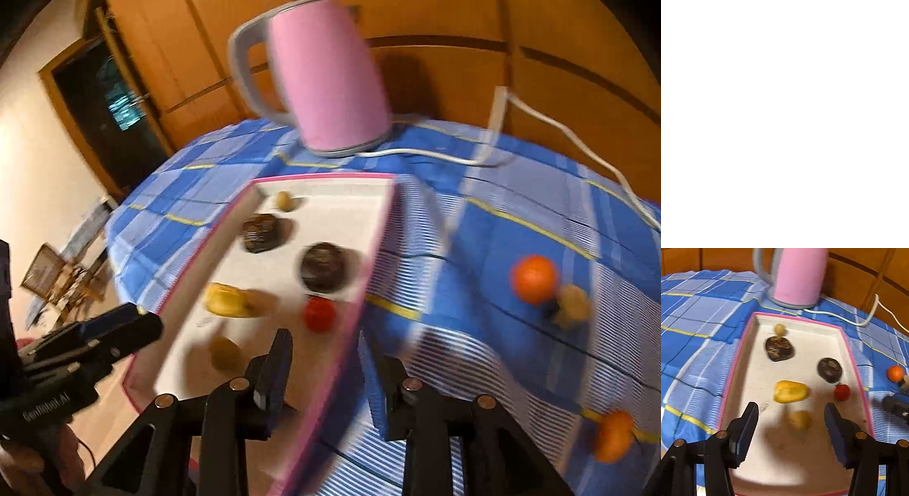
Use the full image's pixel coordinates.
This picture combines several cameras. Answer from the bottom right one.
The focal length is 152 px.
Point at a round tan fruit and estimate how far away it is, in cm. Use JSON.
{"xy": [799, 419], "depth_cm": 17.6}
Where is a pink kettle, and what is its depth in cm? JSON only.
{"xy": [799, 262], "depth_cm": 28.3}
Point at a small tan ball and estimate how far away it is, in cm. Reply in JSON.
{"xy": [779, 329], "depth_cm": 27.8}
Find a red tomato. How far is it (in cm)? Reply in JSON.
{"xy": [841, 392], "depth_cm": 20.8}
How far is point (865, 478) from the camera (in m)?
0.044
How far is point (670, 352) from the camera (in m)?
0.217
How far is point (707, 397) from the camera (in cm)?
18.1
